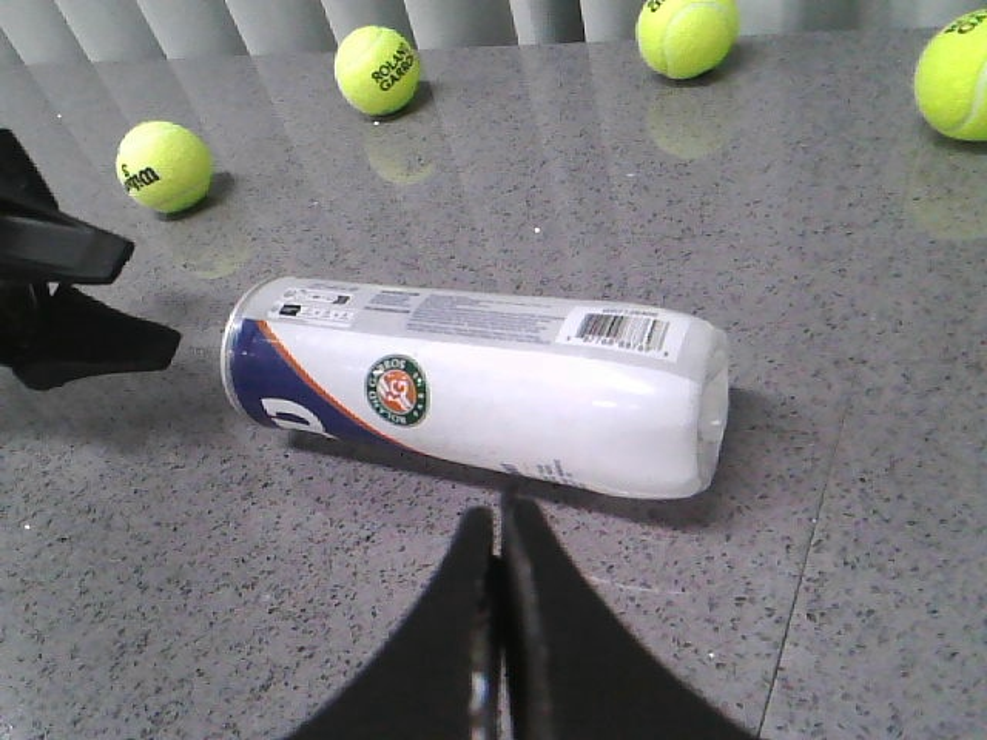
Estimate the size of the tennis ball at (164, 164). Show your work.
Real span ~ 6.3 cm
Edges: (150, 206), (178, 124)
Span in pixels = sqrt((178 - 150)**2 + (206 - 124)**2) = 87 px
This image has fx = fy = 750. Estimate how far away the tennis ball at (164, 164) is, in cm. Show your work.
Depth = focal length * real span / span in pixels = 750 * 6.3 / 87 = 54.3 cm
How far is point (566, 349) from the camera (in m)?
0.258
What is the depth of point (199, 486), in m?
0.357
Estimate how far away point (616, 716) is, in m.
0.063
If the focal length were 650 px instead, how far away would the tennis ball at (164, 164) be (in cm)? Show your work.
Depth = focal length * real span / span in pixels = 650 * 6.3 / 87 = 47.1 cm
